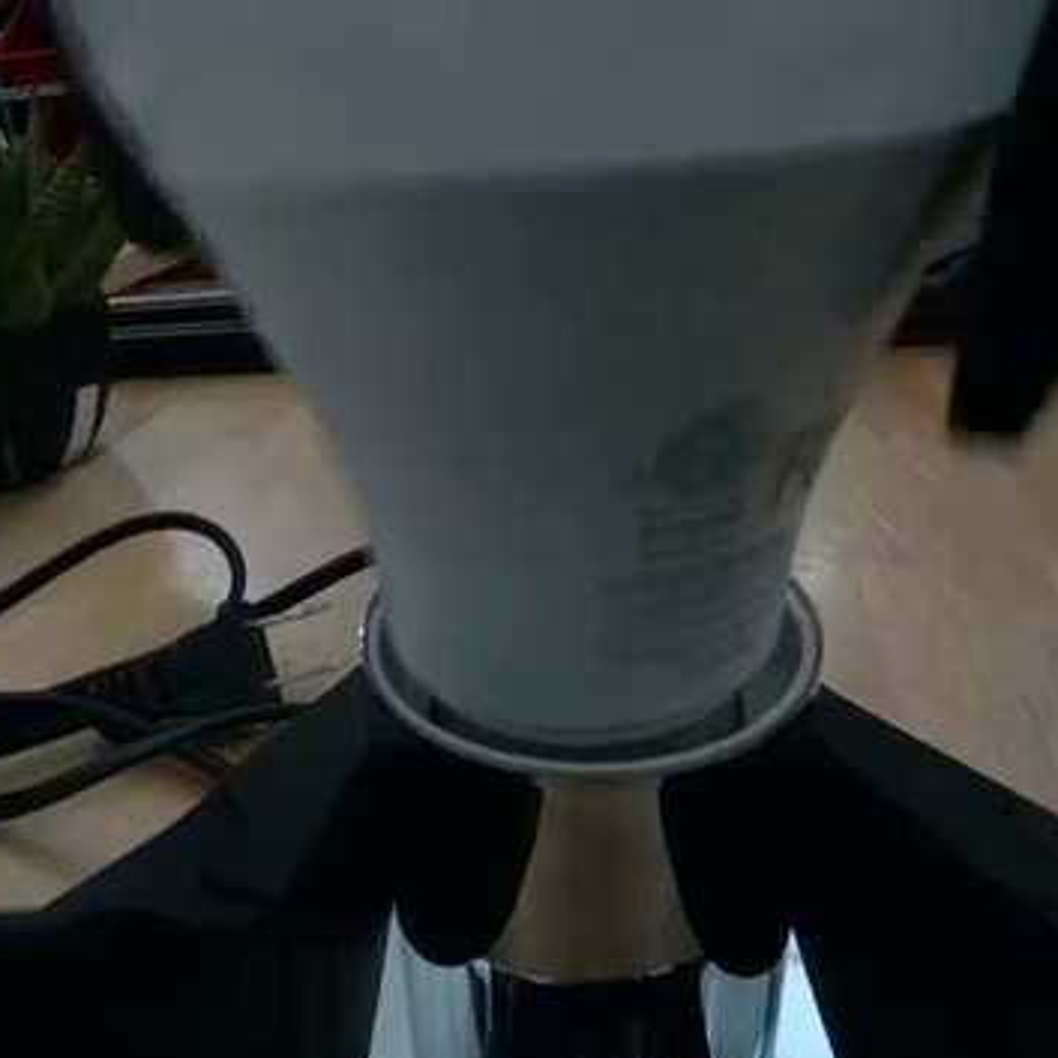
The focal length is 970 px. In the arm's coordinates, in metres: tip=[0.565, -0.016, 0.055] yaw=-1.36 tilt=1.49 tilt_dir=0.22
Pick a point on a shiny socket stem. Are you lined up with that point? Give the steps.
Shiny socket stem: pixel (585, 957)
Where the gripper would land if it went straight down: (603, 1046)
Gap right in the picture: about -0.002 m
Gap up in the picture: about -0.028 m (measured in the arm's xy plane; from this camera angle, the point appears above the landing spot)
Picture right, in the arm's axes = (cos(yaw), sin(yaw)) = (cos(-1.36), sin(-1.36)) = (0.209, -0.978)
Picture up, in the arm's axes = (-sin(yaw), cos(yaw)) = (0.978, 0.209)
Move = gap right * picture right + gap up * picture up = -0.002 * (0.209, -0.978) + (-0.028) * (0.978, 0.209) = (-0.028, -0.004) m
Target = tip + move = (0.565, -0.016) + (-0.028, -0.004) = (0.537, -0.020) m
Distance to move = sqrt((-0.028)^2 + (-0.004)^2) = 0.028 m
Lined up (within 0.02 m)? 0.028 >= 0.02, so no
